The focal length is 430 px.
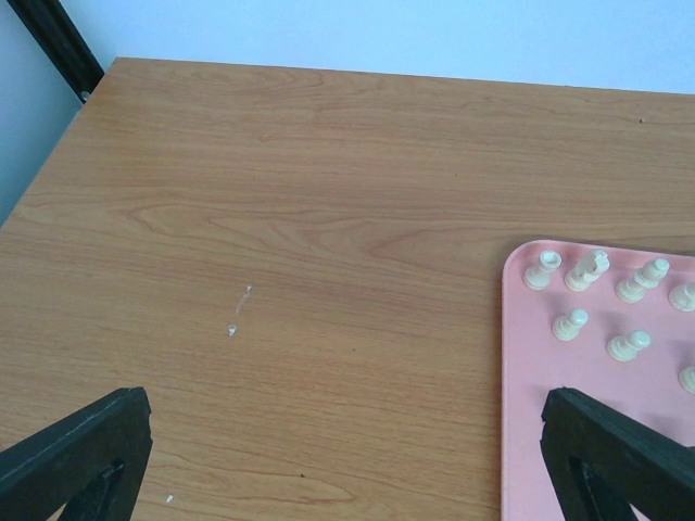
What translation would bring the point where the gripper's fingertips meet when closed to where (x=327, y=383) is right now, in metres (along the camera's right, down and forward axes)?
(-0.011, 0.044, 0.179)

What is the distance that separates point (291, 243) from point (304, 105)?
0.158 m

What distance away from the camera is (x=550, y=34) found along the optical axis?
37.0cm

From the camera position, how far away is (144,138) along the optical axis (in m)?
0.395

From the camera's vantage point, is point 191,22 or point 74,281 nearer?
point 74,281

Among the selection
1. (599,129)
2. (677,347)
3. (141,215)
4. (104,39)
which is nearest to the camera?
(677,347)

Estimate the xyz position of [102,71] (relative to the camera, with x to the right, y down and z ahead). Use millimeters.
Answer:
(-271, -216, 472)

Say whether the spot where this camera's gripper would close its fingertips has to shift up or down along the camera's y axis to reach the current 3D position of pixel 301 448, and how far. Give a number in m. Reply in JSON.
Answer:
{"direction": "down", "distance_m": 0.078}

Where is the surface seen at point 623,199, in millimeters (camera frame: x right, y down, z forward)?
(225, -51, 337)

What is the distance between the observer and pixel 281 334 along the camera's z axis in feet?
0.959

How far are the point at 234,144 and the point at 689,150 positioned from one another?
39.6cm

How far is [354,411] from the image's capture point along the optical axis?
0.265m

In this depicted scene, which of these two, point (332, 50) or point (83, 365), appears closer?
point (83, 365)

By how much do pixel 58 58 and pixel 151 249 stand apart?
267 millimetres

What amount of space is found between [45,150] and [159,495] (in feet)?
1.255

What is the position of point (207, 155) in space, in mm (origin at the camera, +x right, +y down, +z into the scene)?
(-121, -96, 380)

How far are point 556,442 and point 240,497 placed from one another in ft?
0.693

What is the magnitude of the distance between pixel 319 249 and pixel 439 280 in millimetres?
92

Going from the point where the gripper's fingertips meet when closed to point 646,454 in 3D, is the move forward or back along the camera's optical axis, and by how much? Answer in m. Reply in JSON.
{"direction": "back", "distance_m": 0.031}

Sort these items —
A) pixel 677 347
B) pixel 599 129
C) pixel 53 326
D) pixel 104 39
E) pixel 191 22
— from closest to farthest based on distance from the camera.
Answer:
1. pixel 677 347
2. pixel 53 326
3. pixel 599 129
4. pixel 191 22
5. pixel 104 39

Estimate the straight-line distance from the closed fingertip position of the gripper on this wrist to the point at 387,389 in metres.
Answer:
0.184

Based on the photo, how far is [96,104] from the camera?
0.424 metres

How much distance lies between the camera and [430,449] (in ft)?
0.826

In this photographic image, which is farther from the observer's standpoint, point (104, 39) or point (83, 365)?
point (104, 39)

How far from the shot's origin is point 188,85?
1.420 ft

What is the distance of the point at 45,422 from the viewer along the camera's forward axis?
0.269 metres

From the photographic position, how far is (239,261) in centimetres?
32.3
